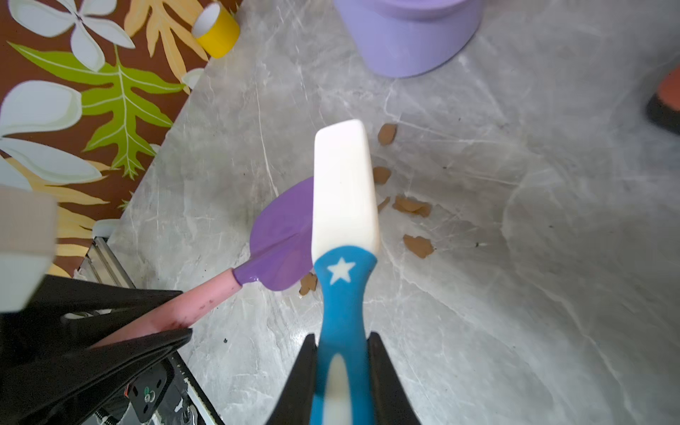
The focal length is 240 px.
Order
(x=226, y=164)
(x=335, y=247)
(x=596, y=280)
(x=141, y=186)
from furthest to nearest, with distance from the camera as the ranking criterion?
(x=141, y=186) > (x=226, y=164) > (x=596, y=280) > (x=335, y=247)

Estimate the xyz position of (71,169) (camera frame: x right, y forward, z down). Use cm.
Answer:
(-52.4, 46.7, -7.7)

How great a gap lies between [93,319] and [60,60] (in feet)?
1.733

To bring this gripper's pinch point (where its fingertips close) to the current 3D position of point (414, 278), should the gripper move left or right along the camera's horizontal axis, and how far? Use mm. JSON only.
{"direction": "right", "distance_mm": 78}

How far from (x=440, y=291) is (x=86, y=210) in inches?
27.43

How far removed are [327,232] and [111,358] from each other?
13.0 centimetres

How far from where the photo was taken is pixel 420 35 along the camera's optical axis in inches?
9.72

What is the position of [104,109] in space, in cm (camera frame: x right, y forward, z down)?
(-46.7, 47.6, -19.0)

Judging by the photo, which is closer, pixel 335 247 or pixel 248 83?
pixel 335 247

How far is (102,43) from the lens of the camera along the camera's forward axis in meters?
0.443

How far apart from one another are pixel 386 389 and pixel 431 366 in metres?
0.187

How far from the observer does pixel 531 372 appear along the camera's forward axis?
190 mm

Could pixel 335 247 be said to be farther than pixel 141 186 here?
No

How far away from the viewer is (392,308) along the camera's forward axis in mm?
245

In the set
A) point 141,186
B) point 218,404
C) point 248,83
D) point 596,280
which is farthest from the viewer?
point 141,186

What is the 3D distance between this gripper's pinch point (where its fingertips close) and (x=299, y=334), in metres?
0.207

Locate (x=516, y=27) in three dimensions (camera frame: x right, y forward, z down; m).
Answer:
(0.204, 0.272, -0.197)

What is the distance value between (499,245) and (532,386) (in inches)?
4.11

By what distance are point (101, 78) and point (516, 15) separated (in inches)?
27.05

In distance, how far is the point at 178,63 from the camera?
54.7 cm

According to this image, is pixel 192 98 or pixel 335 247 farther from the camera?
pixel 192 98

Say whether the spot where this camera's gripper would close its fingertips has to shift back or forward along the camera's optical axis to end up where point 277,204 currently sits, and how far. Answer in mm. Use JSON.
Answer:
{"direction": "forward", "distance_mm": 100}

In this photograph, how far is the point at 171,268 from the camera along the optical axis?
1.328ft

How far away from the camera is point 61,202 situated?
0.473 metres

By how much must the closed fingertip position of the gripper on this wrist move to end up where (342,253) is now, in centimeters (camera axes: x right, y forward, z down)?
(0.1, 1.1, -3.3)

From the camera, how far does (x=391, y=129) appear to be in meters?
0.301

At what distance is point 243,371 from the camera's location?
0.296 metres
